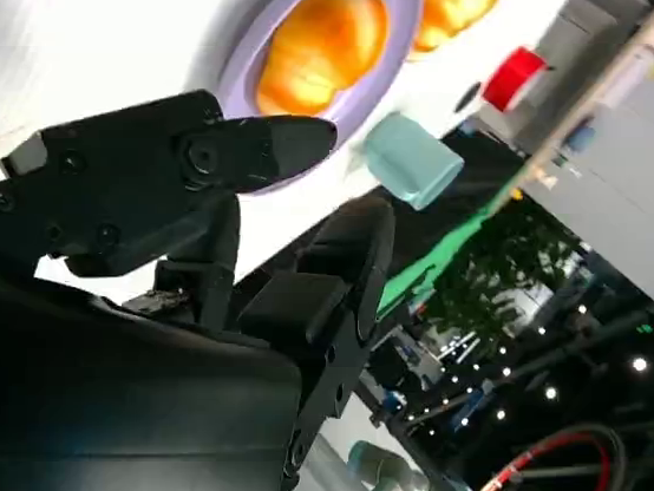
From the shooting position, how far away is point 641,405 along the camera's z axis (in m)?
4.257

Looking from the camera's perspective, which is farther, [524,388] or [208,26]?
[524,388]

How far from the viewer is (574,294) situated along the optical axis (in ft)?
15.368

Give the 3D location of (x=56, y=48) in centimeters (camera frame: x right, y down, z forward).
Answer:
(-11.5, -8.4, 19.4)

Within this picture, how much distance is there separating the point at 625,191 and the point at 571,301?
8.755ft

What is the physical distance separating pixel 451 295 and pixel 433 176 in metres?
4.249

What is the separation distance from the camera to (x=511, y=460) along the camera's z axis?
16.375 feet

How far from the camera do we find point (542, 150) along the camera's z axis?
6.666 feet

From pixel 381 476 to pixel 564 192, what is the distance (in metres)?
1.959

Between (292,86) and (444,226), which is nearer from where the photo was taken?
(292,86)

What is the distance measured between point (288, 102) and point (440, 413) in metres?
5.604

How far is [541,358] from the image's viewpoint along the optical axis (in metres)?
4.947

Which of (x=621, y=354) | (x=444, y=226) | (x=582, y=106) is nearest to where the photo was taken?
(x=444, y=226)

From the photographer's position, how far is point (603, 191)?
8.040 feet

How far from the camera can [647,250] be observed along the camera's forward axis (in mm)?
2510

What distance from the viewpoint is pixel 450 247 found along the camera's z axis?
1258 millimetres

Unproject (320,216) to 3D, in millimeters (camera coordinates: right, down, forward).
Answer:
(-9, -39, 638)

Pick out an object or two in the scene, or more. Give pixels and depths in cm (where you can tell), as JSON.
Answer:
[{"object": "orange-striped bread", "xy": [322, 47], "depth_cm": 27.5}, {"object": "white table", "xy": [64, 41], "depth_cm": 19.4}, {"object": "purple plate", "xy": [393, 41]}, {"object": "pale teal cup", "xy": [411, 163], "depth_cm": 51.6}]
